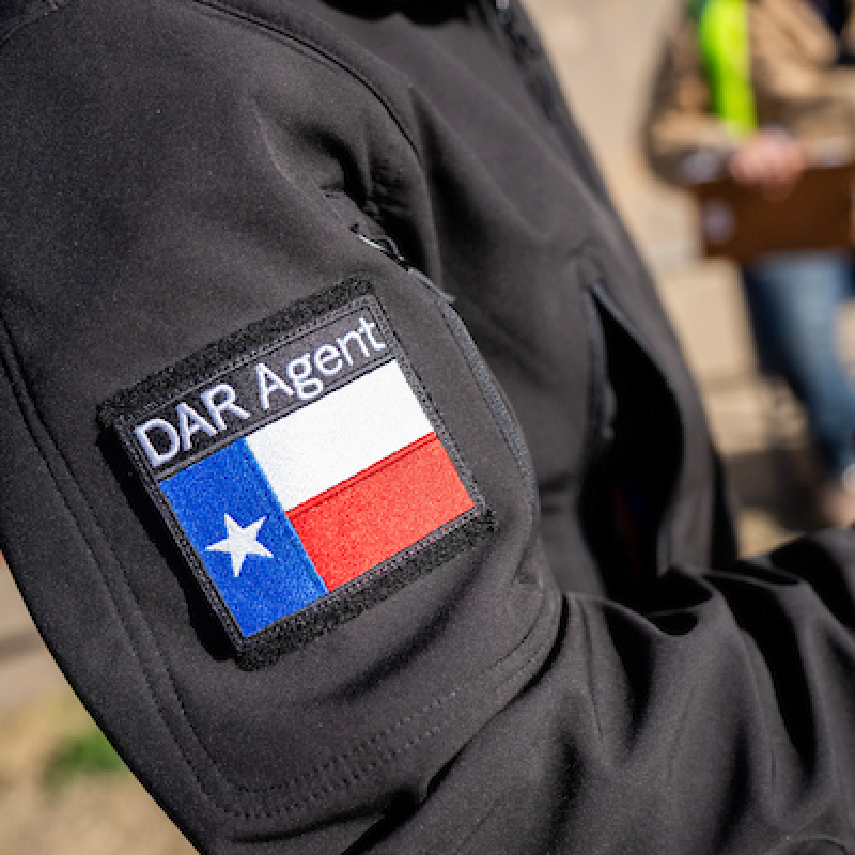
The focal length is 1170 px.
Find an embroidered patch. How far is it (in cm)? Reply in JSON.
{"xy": [300, 471], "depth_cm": 34.1}
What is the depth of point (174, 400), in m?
0.333
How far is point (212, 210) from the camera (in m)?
0.338
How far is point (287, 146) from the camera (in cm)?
35.1
